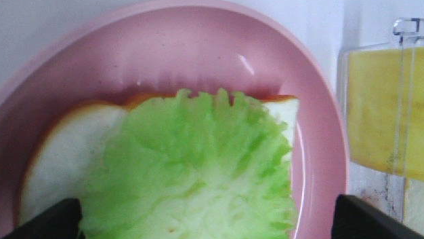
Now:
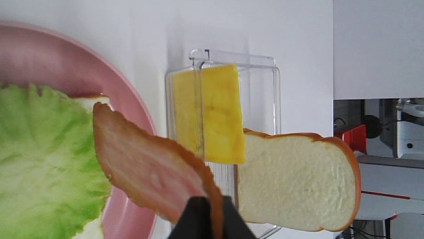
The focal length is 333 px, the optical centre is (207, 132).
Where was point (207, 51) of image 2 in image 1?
[416, 20]
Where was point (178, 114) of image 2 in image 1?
[358, 108]
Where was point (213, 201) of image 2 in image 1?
on the gripper
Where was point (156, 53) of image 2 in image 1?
[331, 26]
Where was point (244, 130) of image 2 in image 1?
hidden
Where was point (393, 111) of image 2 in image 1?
out of view
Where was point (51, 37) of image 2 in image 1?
[241, 18]
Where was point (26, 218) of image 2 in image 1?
out of view
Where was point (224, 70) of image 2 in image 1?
out of view
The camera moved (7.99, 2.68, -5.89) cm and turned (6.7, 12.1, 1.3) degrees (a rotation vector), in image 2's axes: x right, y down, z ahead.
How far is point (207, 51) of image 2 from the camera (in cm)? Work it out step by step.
Match in image 1: (416, 20)
Lens distortion: small
With the camera's turn undone = (416, 20) rotated by (-6.7, -12.1, -1.3) degrees = (322, 67)
Shift in x = 322 − 207 = 115 px
Pixels from centre = 322 − 207 = 115 px
Depth = (focal length × move right − pixels from centre × move ahead) ÷ shift = (333 × 7.99 − 115 × (-5.89)) ÷ 115 = (2660.67 − (-677.35)) ÷ 115 = 3338.02 ÷ 115 = 29.0 cm
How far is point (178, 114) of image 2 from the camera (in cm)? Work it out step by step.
Match in image 1: (358, 108)
Lens distortion: small
With the camera's turn undone = (358, 108) rotated by (-6.7, -12.1, -1.3) degrees = (279, 145)
Shift in x = 279 − 178 = 101 px
Pixels from centre = 279 − 207 = 72 px
Depth = (focal length × move right − pixels from centre × move ahead) ÷ shift = (333 × 7.99 − 72 × (-5.89)) ÷ 101 = (2660.67 − (-424.08)) ÷ 101 = 3084.75 ÷ 101 = 30.5 cm
